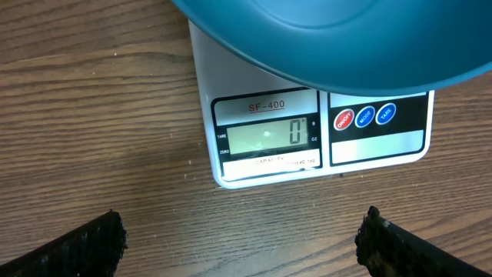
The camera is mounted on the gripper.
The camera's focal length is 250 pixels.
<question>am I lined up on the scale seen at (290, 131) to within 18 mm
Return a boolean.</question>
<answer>false</answer>
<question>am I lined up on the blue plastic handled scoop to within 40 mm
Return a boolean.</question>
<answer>false</answer>
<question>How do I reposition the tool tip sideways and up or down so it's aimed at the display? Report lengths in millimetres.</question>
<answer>right by 9; up by 2</answer>
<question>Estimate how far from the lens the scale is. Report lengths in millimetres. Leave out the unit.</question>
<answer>163</answer>
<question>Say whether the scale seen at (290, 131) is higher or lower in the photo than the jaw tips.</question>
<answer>higher</answer>
